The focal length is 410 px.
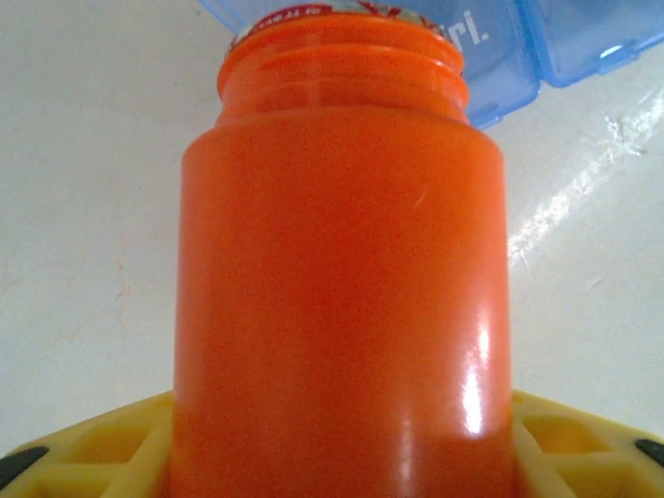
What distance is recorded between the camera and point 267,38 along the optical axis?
0.067 metres

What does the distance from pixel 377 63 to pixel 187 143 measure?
0.084 meters

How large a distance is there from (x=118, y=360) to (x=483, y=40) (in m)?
0.184

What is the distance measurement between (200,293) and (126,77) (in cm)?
9.3

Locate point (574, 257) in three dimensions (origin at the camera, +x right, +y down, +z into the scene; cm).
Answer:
(7.9, 0.3, 13.2)

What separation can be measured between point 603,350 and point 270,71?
0.491 ft

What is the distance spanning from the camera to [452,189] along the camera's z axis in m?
0.062

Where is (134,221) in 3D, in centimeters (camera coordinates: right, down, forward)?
(-7.1, -1.0, 14.6)

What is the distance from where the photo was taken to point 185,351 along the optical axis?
66 millimetres

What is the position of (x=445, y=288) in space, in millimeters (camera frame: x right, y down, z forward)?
(17, 6, 60)

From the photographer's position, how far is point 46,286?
0.165 metres

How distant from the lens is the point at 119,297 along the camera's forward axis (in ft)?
0.534

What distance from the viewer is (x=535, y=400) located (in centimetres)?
7.7

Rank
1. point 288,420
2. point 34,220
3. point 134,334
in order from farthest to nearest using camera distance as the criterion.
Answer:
1. point 134,334
2. point 34,220
3. point 288,420

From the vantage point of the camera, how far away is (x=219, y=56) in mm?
117

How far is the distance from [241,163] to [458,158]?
33 millimetres

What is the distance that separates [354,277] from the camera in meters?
0.058

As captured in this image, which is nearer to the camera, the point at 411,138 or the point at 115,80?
the point at 411,138

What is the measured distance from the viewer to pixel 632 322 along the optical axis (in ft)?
0.459

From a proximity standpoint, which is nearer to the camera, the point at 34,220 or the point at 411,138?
the point at 411,138

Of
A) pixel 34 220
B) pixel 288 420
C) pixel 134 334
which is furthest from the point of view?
pixel 134 334

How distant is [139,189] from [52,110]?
35 mm

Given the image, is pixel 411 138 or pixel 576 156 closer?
pixel 411 138
